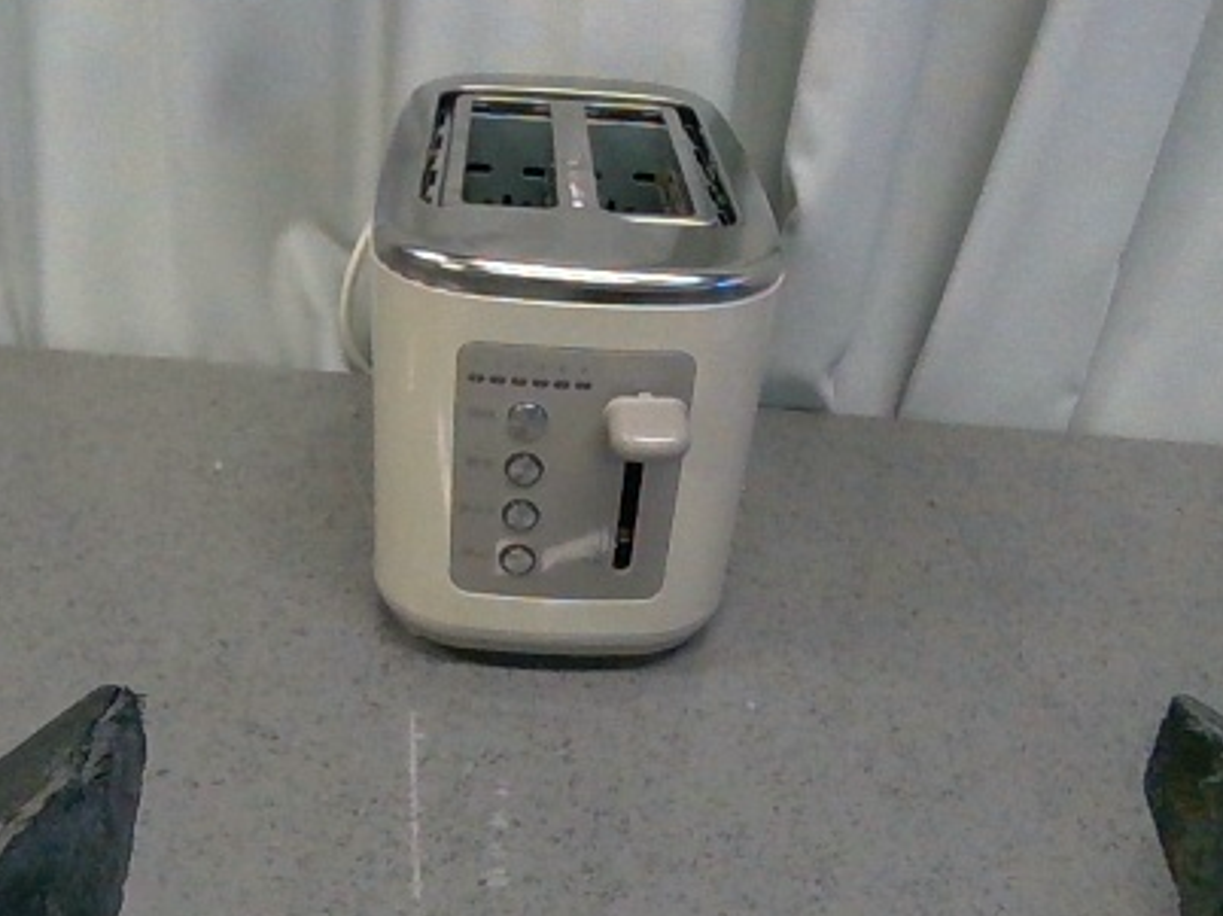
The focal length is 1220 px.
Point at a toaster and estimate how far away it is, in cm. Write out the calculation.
Pixel: (573, 254)
Edge pixels: (375, 365), (762, 365)
Size in the image = 762 - 375 = 387 px
Real size ≈ 14.1 cm
Distance = focal length * real size / size in the image = 1220 * 14.1 / 387 = 44.4 cm
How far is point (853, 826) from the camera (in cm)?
45.3
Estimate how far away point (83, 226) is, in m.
0.70
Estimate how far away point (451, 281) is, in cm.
41.4
